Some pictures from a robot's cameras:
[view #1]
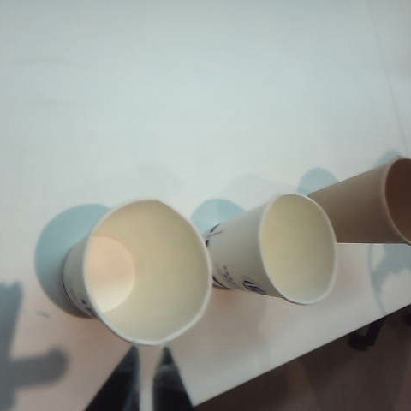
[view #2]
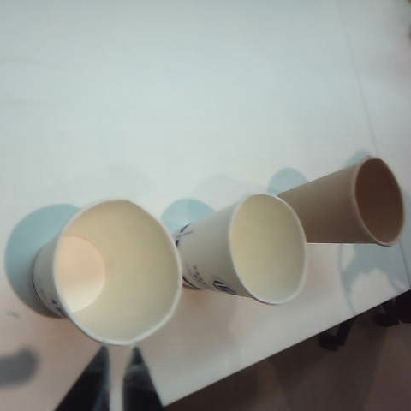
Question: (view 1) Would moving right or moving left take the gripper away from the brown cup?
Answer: left

